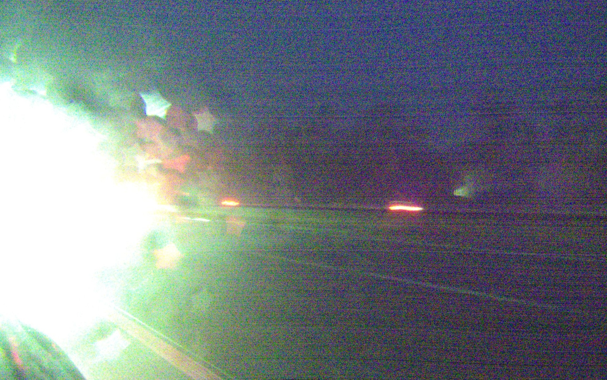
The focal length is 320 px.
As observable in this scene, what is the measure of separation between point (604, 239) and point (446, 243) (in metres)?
3.31

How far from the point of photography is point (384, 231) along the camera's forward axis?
1053 centimetres

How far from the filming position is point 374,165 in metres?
52.3

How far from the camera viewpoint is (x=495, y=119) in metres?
45.3

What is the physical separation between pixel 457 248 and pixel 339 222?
440cm

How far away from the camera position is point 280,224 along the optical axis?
45.1ft

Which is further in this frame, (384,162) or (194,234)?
(384,162)

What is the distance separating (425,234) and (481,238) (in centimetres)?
147

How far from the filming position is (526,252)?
7495 mm

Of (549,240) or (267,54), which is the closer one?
(267,54)

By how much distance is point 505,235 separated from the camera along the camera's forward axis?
8.43 m

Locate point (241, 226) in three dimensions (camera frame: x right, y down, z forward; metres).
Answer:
(-2.72, 1.72, 14.90)

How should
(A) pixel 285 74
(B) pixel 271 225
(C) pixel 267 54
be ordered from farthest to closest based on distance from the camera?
(B) pixel 271 225 → (A) pixel 285 74 → (C) pixel 267 54

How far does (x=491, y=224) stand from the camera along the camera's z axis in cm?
868

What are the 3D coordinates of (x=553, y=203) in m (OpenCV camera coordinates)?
(28.32, 1.60, 35.05)

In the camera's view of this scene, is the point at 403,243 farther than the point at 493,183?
No

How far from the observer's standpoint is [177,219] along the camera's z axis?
19.4 metres

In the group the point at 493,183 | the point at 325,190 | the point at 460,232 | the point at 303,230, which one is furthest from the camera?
the point at 325,190

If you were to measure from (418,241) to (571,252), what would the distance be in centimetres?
344

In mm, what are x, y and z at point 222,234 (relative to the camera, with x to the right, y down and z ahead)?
(-2821, 1650, 11653)

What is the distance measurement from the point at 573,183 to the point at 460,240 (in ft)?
114

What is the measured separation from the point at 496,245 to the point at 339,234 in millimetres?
4878

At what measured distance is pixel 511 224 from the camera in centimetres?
838
